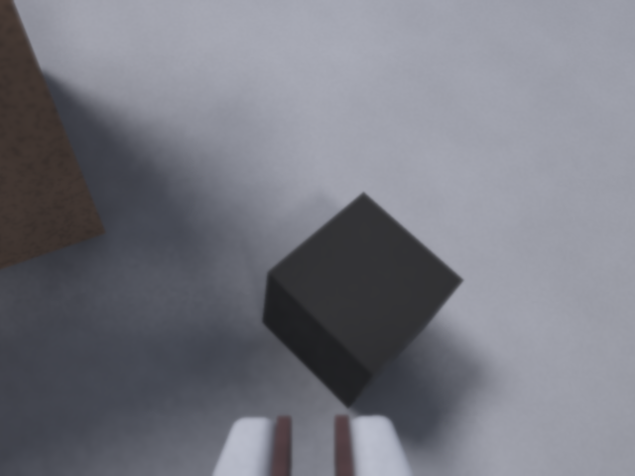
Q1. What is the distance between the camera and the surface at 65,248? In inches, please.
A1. I'd estimate 5.1 inches.

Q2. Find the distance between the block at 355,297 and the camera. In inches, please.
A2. That's 4.1 inches.

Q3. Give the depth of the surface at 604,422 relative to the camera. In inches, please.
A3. 4.9 inches or so.

